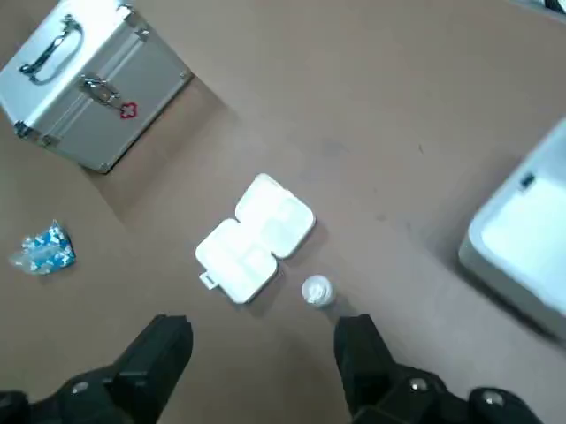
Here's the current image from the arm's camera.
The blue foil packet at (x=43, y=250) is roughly 7.1 cm across.
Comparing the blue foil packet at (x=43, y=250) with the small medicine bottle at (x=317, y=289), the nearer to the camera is the small medicine bottle.
